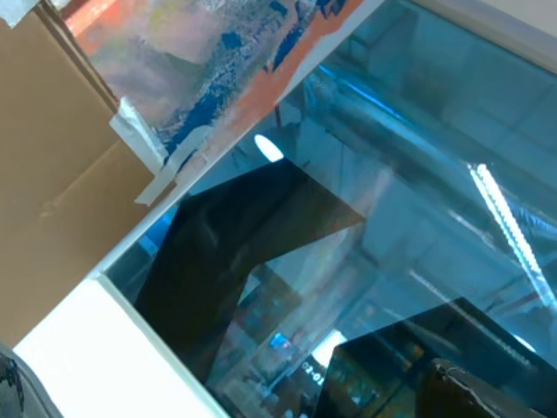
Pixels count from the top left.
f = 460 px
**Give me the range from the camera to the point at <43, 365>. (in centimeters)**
77.8 centimeters.

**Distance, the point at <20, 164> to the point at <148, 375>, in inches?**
17.0 inches.

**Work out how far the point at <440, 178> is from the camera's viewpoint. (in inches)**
38.0 inches.

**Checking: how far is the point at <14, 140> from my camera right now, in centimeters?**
52.6 centimeters.

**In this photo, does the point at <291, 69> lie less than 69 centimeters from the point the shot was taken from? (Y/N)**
N.

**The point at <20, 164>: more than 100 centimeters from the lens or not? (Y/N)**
N.

